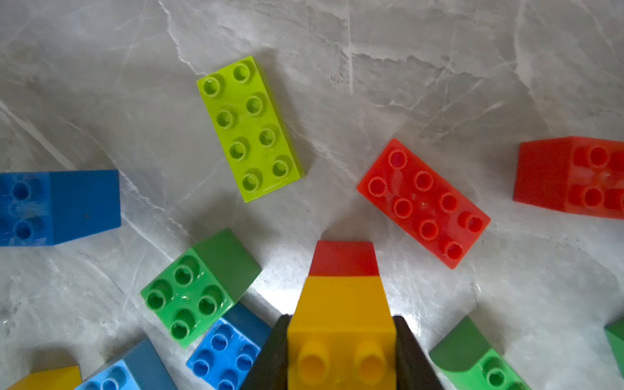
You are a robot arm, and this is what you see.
(1) Depth-wise, the yellow brick located at (342, 313) or the red brick located at (344, 259): which comes first? Reply in plain English.
Solution: The yellow brick.
(2) What is the direct line distance between the spot at (398, 371) and the yellow brick located at (342, 313) (metres)? Reply in plain English.
Solution: Best guess: 0.022 metres.
(3) Need depth of the spot at (90, 150) from the camera. [metres] Reply in plain English.
Solution: Its depth is about 0.176 metres.
(4) Can you tell me which is farther away, the spot at (311, 12) or the spot at (398, 371)? Reply in plain English.
Solution: The spot at (311, 12), by depth.
